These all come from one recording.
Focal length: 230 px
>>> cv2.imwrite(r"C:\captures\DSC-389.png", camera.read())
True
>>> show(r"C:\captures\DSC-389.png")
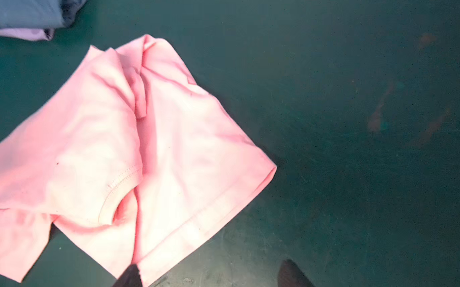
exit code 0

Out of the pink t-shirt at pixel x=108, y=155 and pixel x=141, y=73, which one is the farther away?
pixel x=141, y=73
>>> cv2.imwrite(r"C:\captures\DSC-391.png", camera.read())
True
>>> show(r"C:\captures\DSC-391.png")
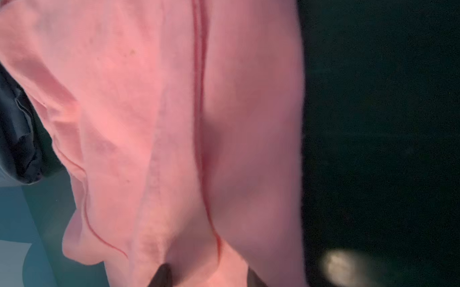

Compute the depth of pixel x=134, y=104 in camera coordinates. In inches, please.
3.7
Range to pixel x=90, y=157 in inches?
4.6
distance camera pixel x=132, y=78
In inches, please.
3.6
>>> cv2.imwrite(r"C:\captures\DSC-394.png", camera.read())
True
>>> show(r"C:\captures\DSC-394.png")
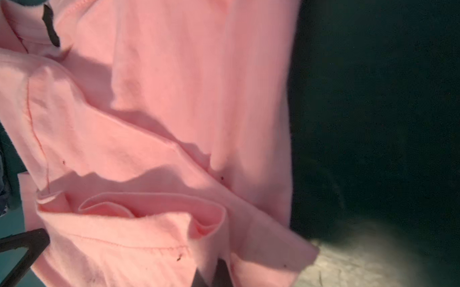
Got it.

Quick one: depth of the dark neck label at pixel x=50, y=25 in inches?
5.3
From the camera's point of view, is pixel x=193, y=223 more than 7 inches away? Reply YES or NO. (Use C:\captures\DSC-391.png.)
NO.
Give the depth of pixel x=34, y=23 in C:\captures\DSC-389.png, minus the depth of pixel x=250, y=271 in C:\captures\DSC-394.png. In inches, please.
10.4
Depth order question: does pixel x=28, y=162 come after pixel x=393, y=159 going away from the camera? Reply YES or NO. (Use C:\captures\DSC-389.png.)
YES.
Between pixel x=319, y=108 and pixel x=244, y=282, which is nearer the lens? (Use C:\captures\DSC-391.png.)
pixel x=319, y=108
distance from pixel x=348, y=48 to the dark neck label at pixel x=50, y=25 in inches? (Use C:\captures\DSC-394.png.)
6.6
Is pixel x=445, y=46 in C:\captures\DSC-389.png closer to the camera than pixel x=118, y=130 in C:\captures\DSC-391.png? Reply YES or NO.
NO.
